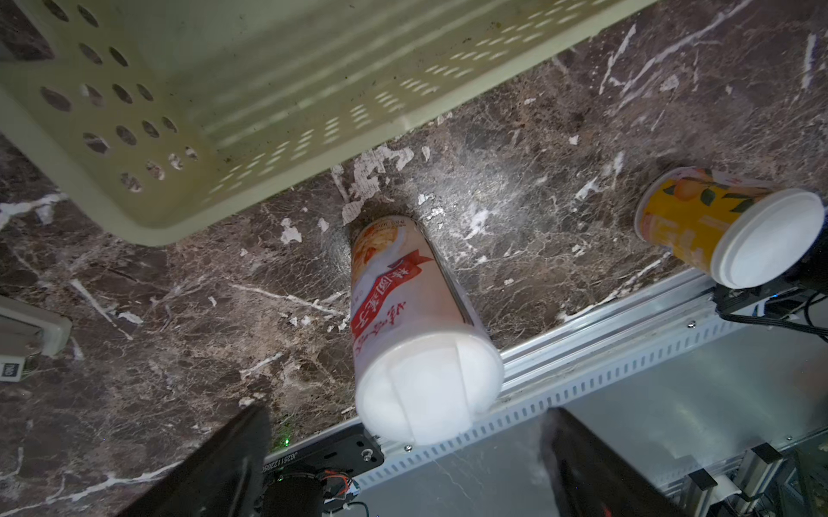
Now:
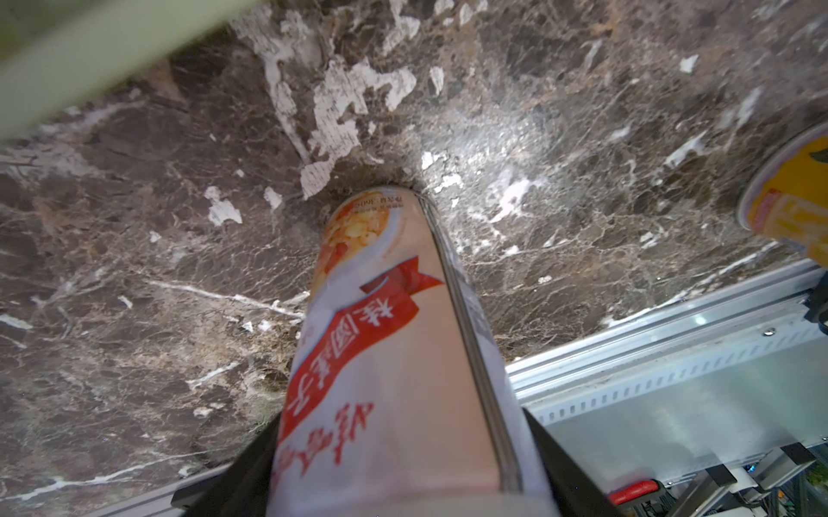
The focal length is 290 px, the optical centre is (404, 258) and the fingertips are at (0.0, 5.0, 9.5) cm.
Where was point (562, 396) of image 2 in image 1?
[538, 387]
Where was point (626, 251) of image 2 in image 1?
[564, 259]
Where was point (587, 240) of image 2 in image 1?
[534, 251]
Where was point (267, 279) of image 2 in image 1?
[312, 282]
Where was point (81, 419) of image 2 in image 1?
[150, 408]
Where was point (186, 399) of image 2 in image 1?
[236, 388]
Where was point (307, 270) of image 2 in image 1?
[340, 276]
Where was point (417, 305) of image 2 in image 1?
[420, 268]
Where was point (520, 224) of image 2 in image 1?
[486, 240]
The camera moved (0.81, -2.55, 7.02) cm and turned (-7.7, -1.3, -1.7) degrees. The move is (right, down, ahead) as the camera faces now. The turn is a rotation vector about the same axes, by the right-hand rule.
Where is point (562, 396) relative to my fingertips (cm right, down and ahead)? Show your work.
In image 1: (538, 387)
Lens distortion: small
Without the rotation = (538, 387) rotated by (7.7, 1.3, 1.7) degrees = (536, 348)
Shift in y = 348 - 396 = -48 px
Pixels from centre = 348 - 258 = 90 px
Depth = (focal length * move down - pixels from centre * move ahead) / shift = (290 * (-2.55) - 90 * 7.02) / (-48) = (-739.5 - 631.8) / (-48) = -1371.3 / (-48) = 28.6 cm
Right of the camera ≈ 15.7 cm
Down from the camera ≈ 12.8 cm
From the fingertips = (right, down, depth) - fingertips = (15.7, 12.8, 28.6) - (0.0, 5.0, 9.5) = (15.7, 7.8, 19.1) cm
Between the fingers? no
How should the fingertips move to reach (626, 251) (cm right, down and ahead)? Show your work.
In image 1: (564, 259)
Lens distortion: small
Without the rotation = (564, 259) rotated by (7.7, 1.3, 1.7) degrees = (574, 225)
Shift in x = 574 - 626 = -52 px
Pixels from centre = 574 - 404 = 170 px
Depth = (focal length * move right - pixels from centre * move ahead) / shift = (290 * 0.81 - 170 * 7.02) / (-52) = (234.9 - 1193.4) / (-52) = -958.5 / (-52) = 18.4 cm
Right of the camera = (x - centre x) * depth / focal length = (626 - 404) * 18.4 / 290 = 14.1 cm
Down from the camera = (y - centre y) * depth / focal length = (251 - 258) * 18.4 / 290 = -0.4 cm
From the fingertips = (right, down, depth) - fingertips = (14.1, -0.4, 18.4) - (0.0, 5.0, 9.5) = (14.1, -5.4, 8.9) cm
Between the fingers? no
